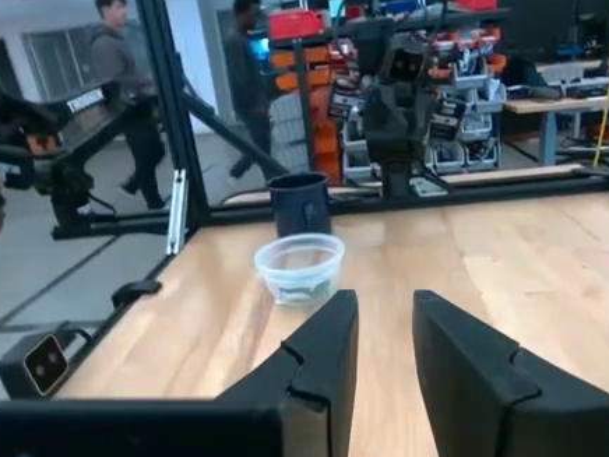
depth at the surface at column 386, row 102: 557 millimeters
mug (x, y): column 305, row 201
